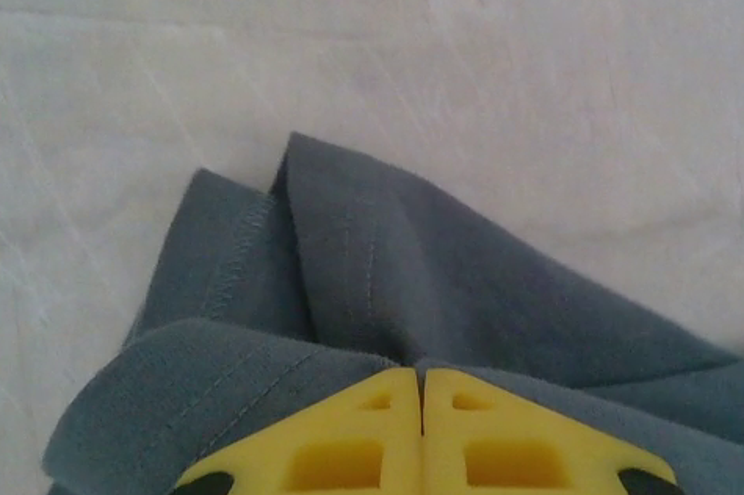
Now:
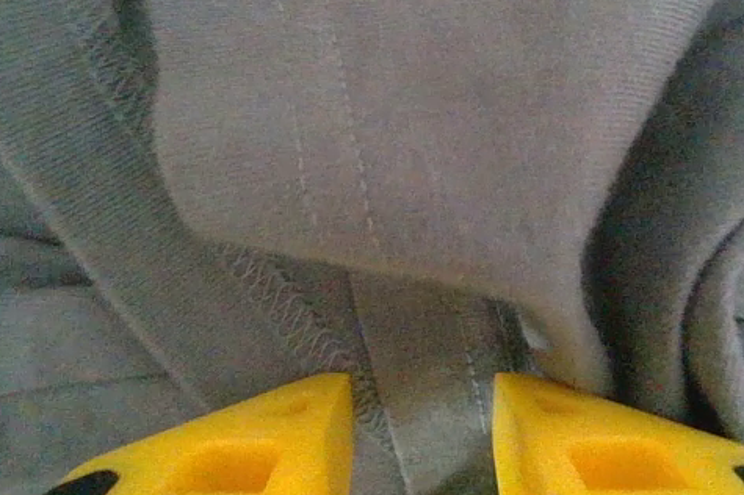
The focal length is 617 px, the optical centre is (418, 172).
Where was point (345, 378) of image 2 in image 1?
moved
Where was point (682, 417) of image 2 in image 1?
on the gripper
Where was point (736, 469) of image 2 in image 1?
on the gripper
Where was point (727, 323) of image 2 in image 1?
moved
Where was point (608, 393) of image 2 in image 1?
on the gripper
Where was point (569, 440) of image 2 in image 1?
on the gripper
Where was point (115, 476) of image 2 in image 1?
on the gripper
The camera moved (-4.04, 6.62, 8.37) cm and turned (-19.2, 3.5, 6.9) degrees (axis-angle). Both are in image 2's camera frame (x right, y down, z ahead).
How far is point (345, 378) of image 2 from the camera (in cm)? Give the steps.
Same point in image 1: it moved, so can't triangulate
Estimated depth ≈ 8.7 cm
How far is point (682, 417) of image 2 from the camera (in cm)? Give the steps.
Same point in image 1: it moves with the camera, so can't triangulate
Estimated depth ≈ 8.3 cm
